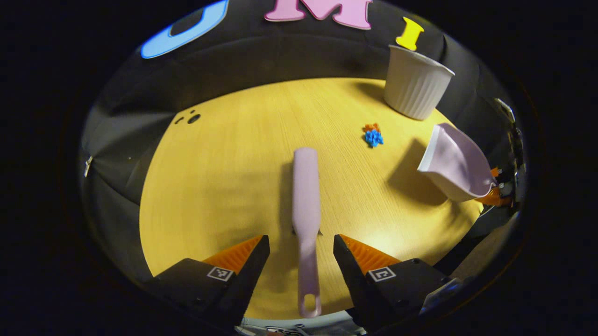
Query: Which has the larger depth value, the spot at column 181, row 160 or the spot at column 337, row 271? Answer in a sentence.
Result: Out of the spot at column 181, row 160 and the spot at column 337, row 271, the one further from the camera is the spot at column 181, row 160.
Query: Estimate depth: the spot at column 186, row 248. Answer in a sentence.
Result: The spot at column 186, row 248 has a depth from the camera of 18.1 centimetres.
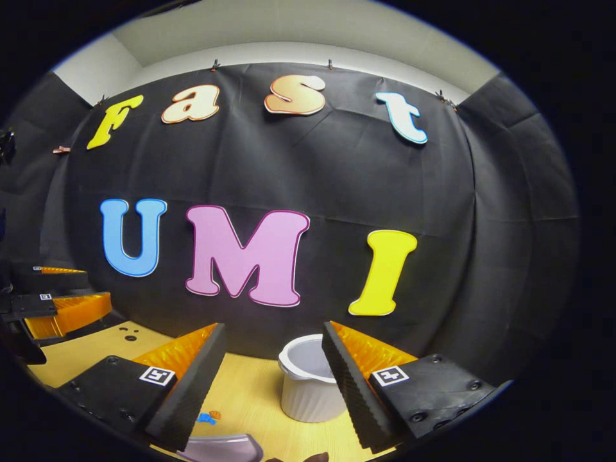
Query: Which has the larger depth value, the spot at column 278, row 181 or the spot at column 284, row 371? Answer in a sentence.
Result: Out of the spot at column 278, row 181 and the spot at column 284, row 371, the one further from the camera is the spot at column 278, row 181.
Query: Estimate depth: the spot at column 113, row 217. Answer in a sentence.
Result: The spot at column 113, row 217 has a depth from the camera of 52.0 centimetres.
